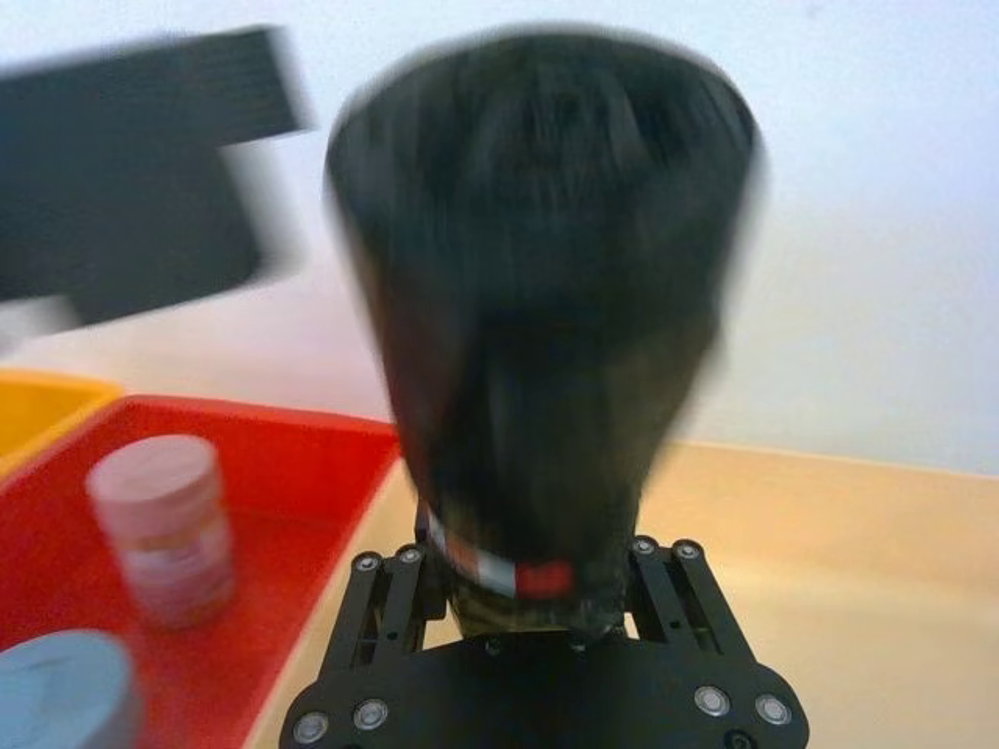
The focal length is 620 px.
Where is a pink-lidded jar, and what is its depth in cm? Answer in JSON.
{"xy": [153, 490], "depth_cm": 25.7}
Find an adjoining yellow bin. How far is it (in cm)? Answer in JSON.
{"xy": [42, 404], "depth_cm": 36.0}
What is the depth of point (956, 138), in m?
0.284
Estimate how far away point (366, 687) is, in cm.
10.7
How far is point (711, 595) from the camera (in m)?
0.139
